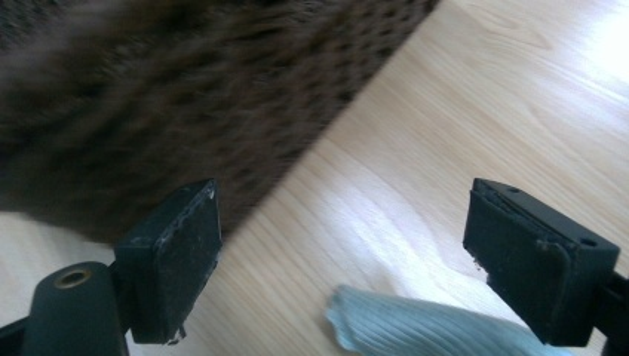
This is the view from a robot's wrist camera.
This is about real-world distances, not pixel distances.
Measure how far pixel [374, 171] and pixel [344, 141] are from each other.
2.5cm
How far from the camera would you say pixel [251, 146] is?
A: 133.4cm B: 29.8cm C: 63.0cm D: 14.1cm
D: 14.1cm
Is pixel [364, 217] set back farther from the camera than pixel [353, 341]?
A: No B: Yes
B: Yes
